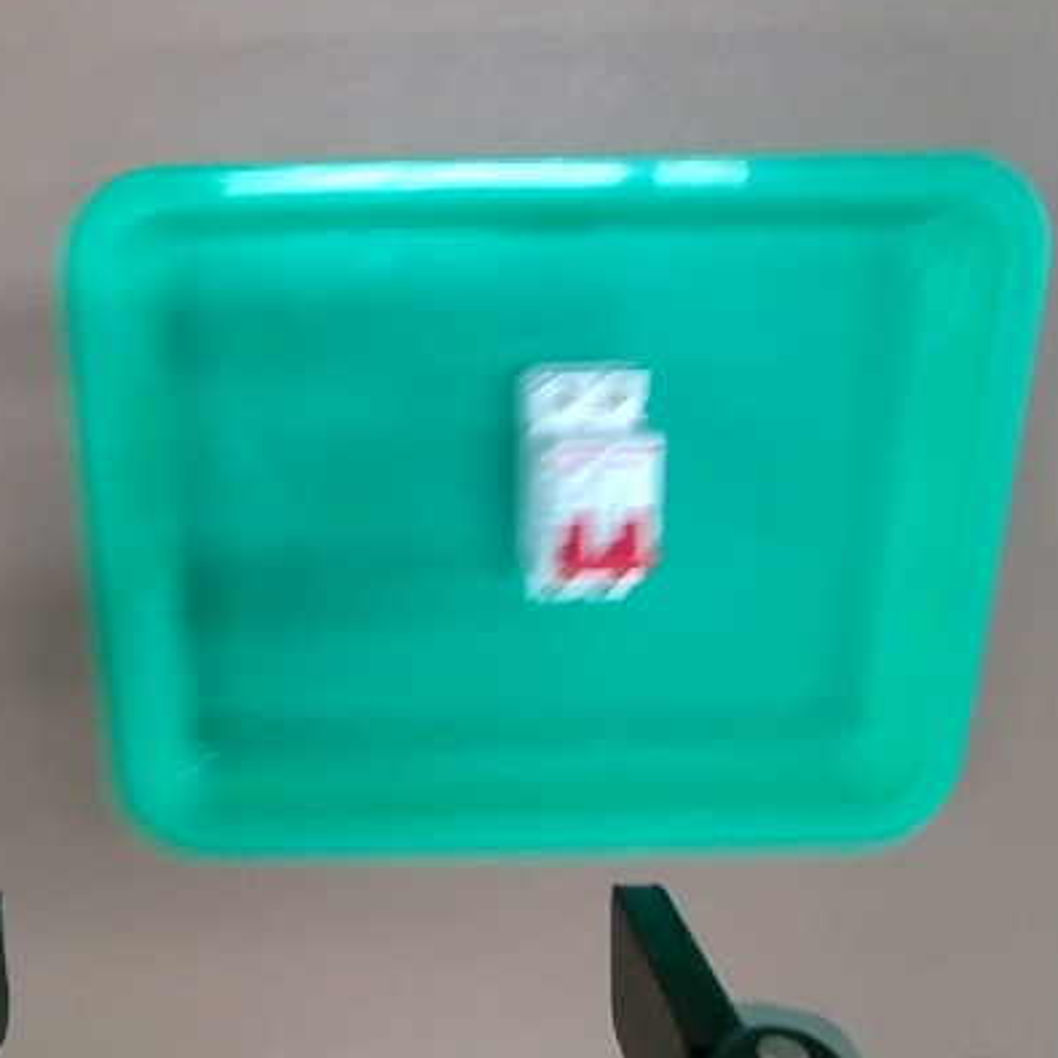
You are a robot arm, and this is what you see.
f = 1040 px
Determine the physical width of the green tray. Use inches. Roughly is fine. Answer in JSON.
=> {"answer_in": 13}
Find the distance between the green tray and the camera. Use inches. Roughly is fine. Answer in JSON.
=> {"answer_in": 15}
